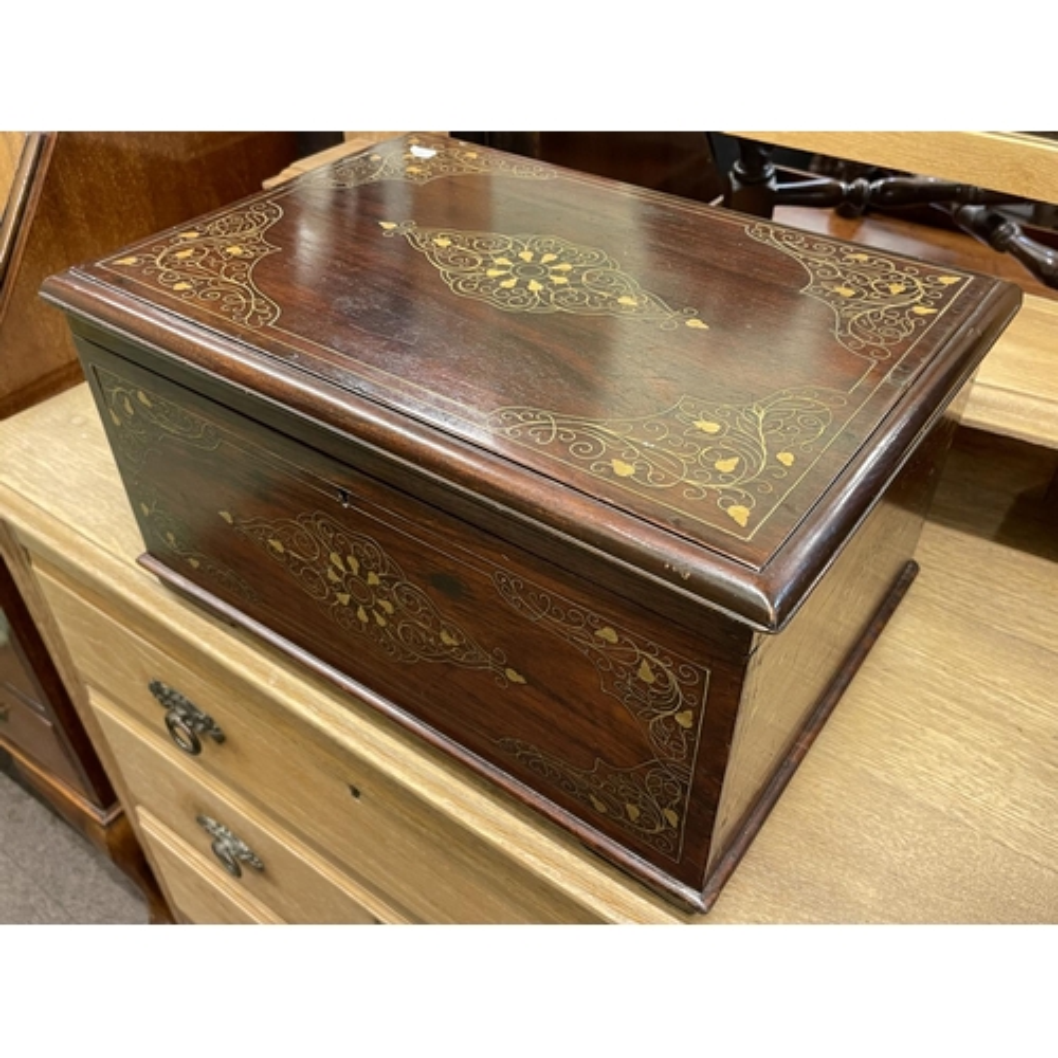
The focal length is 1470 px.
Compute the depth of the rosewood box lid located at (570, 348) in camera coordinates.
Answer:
around 68.5cm
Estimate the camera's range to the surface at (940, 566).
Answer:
around 84.7cm
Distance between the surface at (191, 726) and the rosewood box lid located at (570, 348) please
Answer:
around 37.5cm
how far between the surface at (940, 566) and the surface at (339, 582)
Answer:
around 35.1cm
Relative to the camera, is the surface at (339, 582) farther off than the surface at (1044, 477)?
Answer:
no
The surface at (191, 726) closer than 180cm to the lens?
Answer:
yes
